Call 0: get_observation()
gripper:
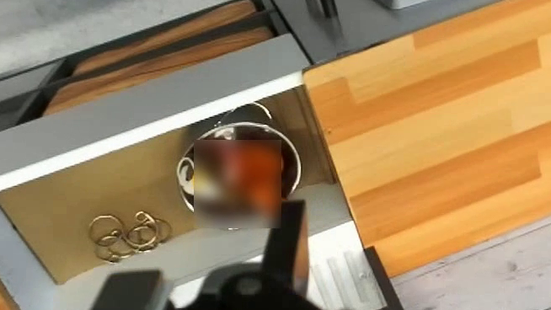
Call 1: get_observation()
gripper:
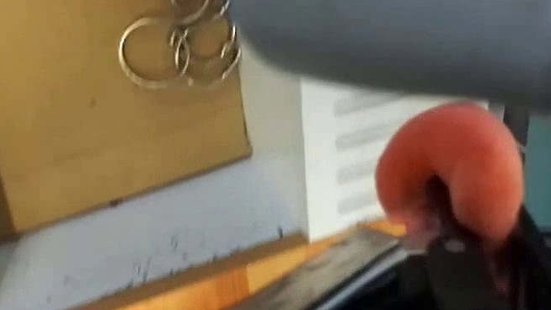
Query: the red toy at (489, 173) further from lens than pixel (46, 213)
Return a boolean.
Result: false
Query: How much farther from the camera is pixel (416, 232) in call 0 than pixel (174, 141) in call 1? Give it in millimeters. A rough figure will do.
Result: 278 millimeters
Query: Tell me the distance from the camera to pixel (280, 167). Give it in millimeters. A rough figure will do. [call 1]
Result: 326 millimeters
